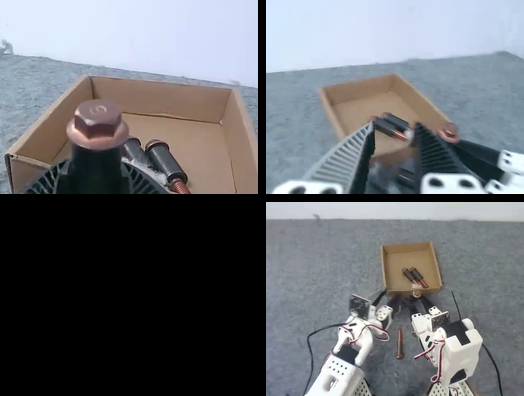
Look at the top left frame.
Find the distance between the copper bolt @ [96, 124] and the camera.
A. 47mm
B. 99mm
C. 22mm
B

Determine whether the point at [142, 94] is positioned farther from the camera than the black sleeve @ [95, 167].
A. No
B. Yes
B

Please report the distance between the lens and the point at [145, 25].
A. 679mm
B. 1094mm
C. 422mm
C

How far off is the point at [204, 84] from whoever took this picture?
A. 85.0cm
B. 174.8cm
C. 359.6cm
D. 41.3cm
D

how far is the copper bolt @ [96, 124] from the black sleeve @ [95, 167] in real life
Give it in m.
0.018m

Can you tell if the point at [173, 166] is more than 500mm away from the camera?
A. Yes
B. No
B

